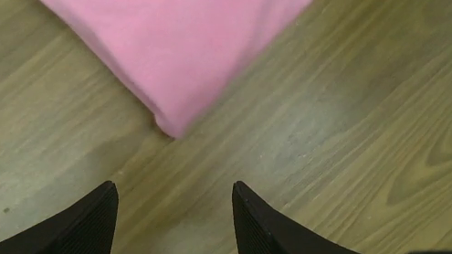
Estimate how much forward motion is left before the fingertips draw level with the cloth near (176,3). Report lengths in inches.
roughly 3.9 in
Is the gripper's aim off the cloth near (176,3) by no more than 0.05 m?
yep
